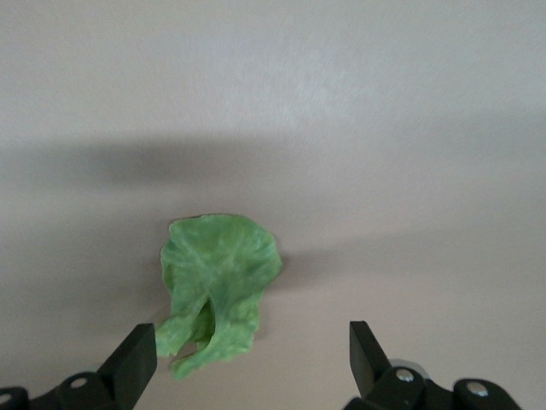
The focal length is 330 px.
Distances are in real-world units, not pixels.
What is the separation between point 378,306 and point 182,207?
0.173 meters

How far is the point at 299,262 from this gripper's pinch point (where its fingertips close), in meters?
0.094

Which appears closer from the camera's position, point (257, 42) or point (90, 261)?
point (257, 42)

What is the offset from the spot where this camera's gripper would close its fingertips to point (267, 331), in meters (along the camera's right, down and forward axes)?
(0.005, 0.041, 0.101)

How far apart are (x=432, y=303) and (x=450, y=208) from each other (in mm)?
82

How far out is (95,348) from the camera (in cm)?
25.3

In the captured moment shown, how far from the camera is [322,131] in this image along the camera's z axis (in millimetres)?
226

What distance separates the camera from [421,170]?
0.789 feet

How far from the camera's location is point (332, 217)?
0.799 feet

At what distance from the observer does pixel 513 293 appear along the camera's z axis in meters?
0.279

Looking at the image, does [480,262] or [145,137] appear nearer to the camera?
[145,137]

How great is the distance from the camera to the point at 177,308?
237 mm

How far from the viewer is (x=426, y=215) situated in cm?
25.1

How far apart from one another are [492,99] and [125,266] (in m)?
0.288

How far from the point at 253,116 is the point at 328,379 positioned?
226 millimetres

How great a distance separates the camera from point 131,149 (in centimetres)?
21.6

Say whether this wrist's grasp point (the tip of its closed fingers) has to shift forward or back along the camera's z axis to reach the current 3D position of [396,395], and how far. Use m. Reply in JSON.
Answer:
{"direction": "back", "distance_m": 0.069}

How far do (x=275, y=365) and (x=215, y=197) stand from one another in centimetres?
15.1

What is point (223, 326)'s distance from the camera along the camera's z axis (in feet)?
0.776

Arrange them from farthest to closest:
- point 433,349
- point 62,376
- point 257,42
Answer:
point 433,349 → point 62,376 → point 257,42

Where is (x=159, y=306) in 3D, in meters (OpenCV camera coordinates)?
(-0.088, 0.076, 0.249)

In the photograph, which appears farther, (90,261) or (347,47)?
(90,261)

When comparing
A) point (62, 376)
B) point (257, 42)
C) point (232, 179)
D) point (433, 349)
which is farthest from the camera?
point (433, 349)

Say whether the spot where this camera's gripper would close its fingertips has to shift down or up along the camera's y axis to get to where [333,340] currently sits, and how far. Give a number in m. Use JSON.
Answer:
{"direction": "down", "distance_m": 0.051}

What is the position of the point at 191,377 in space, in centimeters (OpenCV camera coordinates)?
(-6.9, 14.0, 27.0)

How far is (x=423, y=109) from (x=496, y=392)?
0.185 metres

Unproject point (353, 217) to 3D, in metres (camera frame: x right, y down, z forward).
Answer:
(0.058, 0.008, 0.245)
